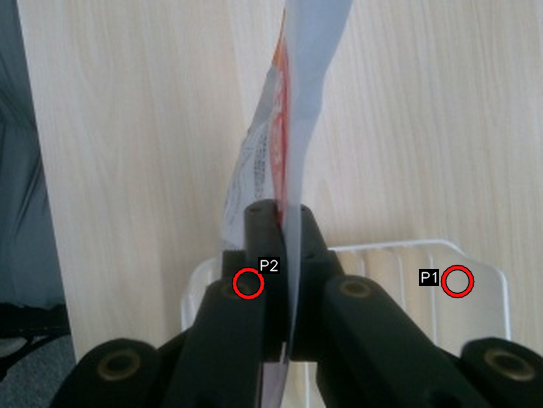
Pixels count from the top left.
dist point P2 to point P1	11.6 inches
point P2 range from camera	3.0 inches
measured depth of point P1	12.6 inches
